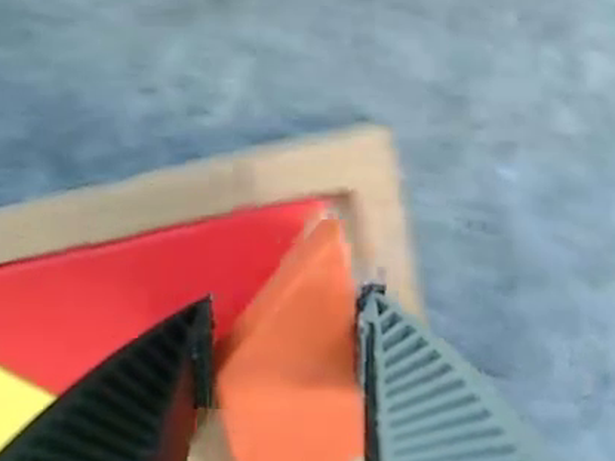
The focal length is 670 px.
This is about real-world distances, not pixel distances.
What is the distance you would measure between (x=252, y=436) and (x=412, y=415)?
0.05m

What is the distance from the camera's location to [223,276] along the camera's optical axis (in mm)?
136

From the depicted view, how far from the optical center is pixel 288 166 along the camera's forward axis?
0.432ft

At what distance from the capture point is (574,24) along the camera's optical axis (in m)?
0.14

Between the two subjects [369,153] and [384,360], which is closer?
[384,360]

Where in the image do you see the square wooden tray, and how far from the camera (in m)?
[110, 212], 0.131 m

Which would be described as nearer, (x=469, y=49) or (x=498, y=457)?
(x=498, y=457)

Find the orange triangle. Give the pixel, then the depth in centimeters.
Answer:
(292, 368), 13.4 centimeters

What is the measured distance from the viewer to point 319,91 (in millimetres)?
136

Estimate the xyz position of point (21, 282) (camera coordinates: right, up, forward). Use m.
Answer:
(-0.058, -0.011, 0.133)

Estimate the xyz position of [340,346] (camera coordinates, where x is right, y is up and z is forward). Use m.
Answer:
(0.007, -0.023, 0.136)

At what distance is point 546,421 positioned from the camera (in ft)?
0.54

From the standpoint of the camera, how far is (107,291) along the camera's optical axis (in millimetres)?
135

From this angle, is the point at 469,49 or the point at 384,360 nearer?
the point at 384,360

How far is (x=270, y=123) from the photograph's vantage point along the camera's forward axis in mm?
137

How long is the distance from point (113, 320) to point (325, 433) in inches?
1.96

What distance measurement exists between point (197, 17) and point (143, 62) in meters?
0.01

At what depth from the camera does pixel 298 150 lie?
0.13 metres
